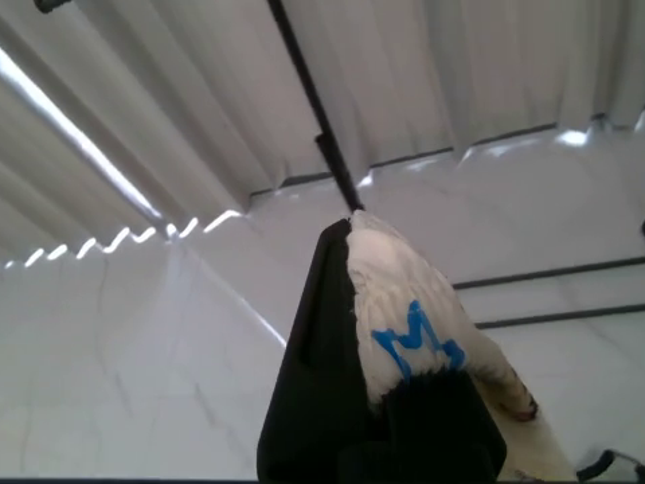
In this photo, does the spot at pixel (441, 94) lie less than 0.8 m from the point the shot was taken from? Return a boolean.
False
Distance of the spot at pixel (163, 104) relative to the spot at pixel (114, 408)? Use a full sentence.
Measured in 3D, the distance from the spot at pixel (114, 408) to the spot at pixel (163, 104) is 1.10 m.
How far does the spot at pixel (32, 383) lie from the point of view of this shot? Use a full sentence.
The distance between the lens and the spot at pixel (32, 383) is 1.76 m.
